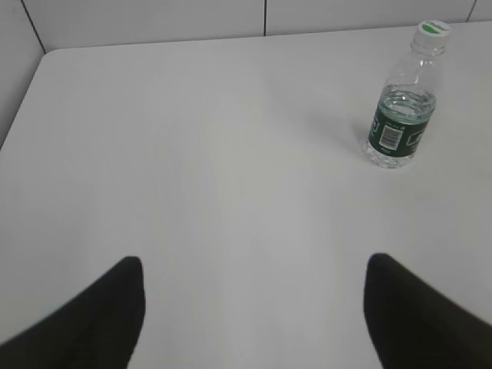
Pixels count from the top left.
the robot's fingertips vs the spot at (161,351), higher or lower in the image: higher
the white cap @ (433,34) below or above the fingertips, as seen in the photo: above
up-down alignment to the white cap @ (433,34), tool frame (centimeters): up 6.8
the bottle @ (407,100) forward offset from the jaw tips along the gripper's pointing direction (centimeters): 32.0
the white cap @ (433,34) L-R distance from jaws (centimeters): right 17.6
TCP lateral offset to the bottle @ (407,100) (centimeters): right 17.2
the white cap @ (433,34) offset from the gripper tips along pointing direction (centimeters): 29.3
